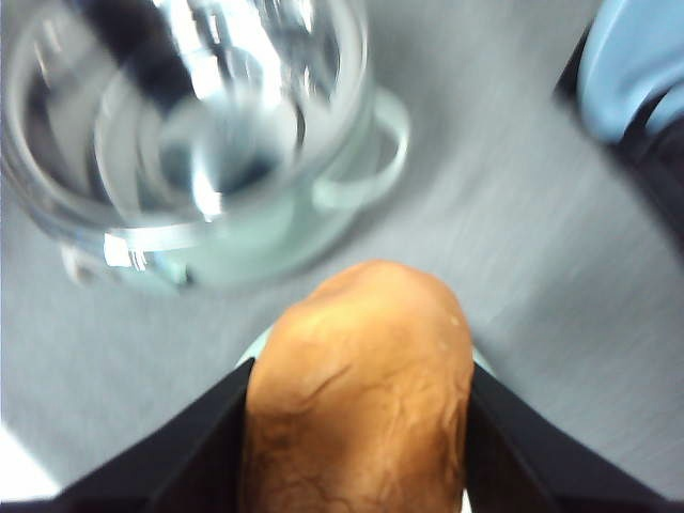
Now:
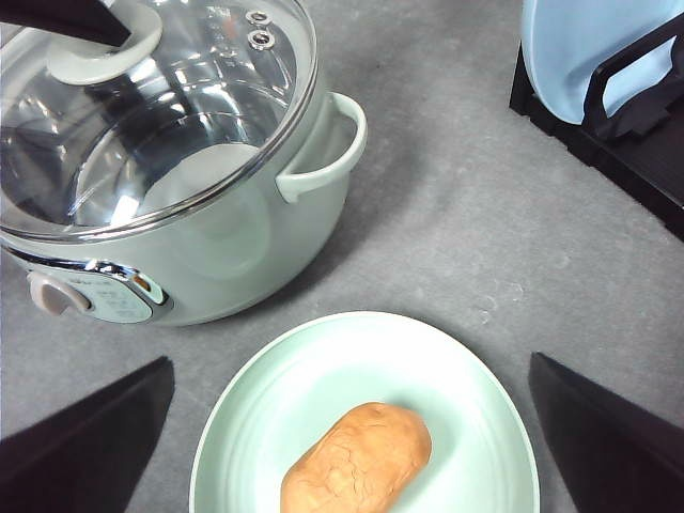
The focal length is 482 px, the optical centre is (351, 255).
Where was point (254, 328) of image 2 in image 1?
[270, 297]
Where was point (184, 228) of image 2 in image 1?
[219, 233]
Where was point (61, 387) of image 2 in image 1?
[85, 328]
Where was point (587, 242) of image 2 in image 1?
[597, 257]
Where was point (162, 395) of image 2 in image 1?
on the gripper
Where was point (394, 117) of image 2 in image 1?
[431, 84]
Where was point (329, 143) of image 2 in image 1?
[367, 152]
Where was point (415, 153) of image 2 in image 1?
[446, 131]
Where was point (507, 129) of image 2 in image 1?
[544, 119]
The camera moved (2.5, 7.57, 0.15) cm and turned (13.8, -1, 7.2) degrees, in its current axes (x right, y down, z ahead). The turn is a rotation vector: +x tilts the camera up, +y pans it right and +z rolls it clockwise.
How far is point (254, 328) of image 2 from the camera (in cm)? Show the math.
Same point in image 1: (270, 297)
Lens distortion: small
Without the rotation = (270, 297) rotated by (-13.8, 1, -7.2) degrees = (288, 428)
Parallax in y = 428 - 328 = 100 px
Pixels from centre = 428 - 255 = 173 px
Depth = (focal length × move down - pixels from centre × move ahead) / parallax = (482 × 7.57 - 173 × 0.15) / 100 = (3648.74 - 25.95) / 100 = 3622.79 / 100 = 36.2 cm
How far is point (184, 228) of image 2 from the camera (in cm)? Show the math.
Same point in image 1: (219, 233)
Lens distortion: small
Without the rotation = (219, 233) rotated by (-13.8, 1, -7.2) degrees = (231, 367)
Parallax in y = 367 - 228 = 139 px
Pixels from centre = 367 - 255 = 112 px
Depth = (focal length × move down - pixels from centre × move ahead) / parallax = (482 × 7.57 - 112 × 0.15) / 139 = (3648.74 - 16.8) / 139 = 3631.94 / 139 = 26.1 cm
